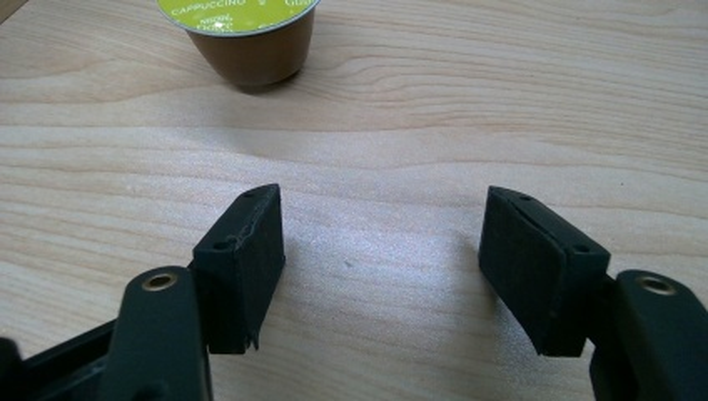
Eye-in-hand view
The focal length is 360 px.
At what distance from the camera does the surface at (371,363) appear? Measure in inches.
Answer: 3.7 in
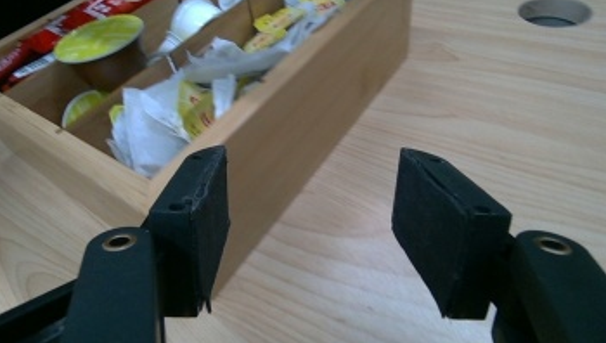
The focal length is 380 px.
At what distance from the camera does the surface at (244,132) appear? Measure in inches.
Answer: 6.3 in
